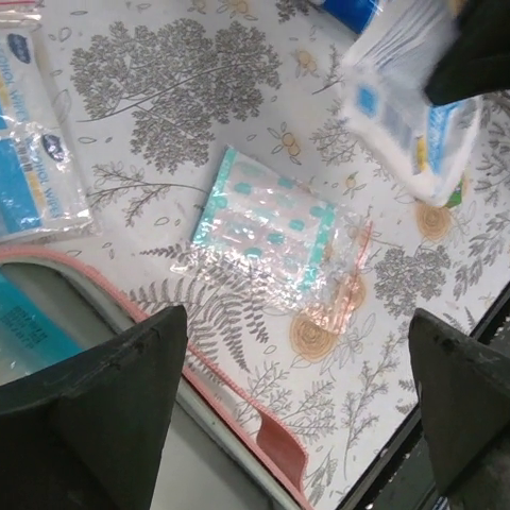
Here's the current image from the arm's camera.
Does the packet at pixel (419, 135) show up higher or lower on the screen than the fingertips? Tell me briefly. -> The packet at pixel (419, 135) is higher in the picture.
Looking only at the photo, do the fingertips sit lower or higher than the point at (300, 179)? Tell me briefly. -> In the photo, the fingertips appear lower than the point at (300, 179).
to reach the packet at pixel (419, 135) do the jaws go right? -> yep
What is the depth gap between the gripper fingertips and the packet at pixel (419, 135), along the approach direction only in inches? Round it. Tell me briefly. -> Approx. 5in.
